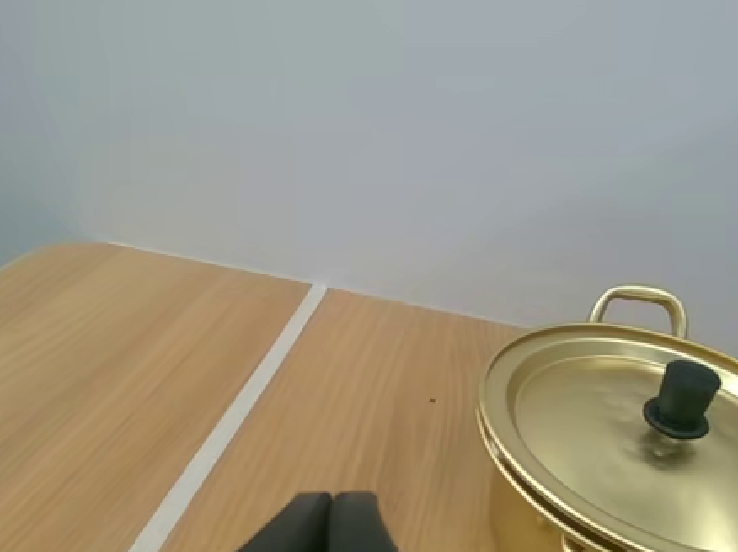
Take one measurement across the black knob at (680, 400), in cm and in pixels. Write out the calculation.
Actual span ~ 3.4 cm
Edge pixels: (671, 437), (692, 360)
Span in the image = sqrt((692 - 671)**2 + (437 - 360)**2) = 80 px
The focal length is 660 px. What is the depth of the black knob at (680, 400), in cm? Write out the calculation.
Depth = focal length * actual span / span in the image = 660 * 3.4 / 80 = 28.1 cm
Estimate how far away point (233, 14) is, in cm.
42.4
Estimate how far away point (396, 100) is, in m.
0.43
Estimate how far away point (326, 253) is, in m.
0.51
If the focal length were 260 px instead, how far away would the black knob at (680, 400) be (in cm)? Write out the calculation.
Depth = focal length * actual span / span in the image = 260 * 3.4 / 80 = 11.1 cm
